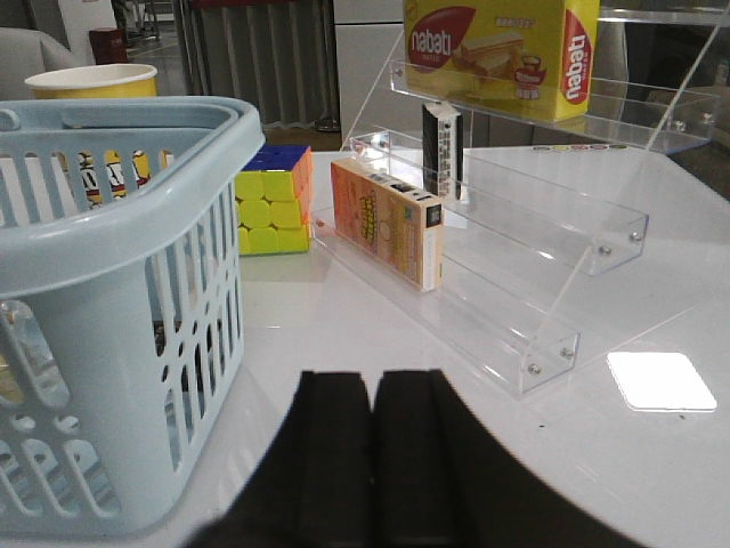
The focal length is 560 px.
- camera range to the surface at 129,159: 0.383 meters
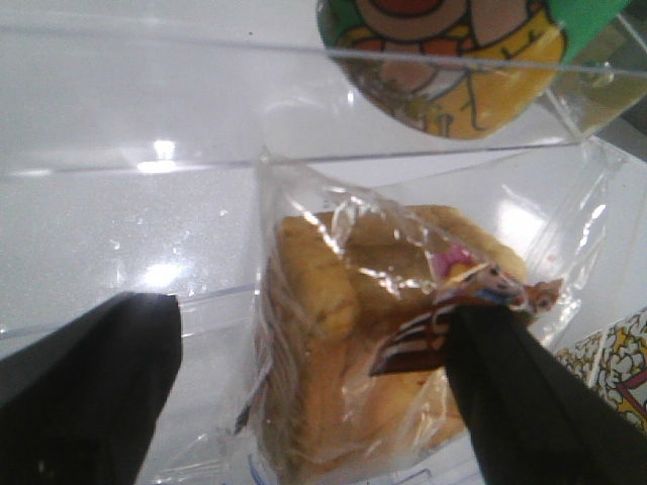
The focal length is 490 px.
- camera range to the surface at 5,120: 0.298 meters
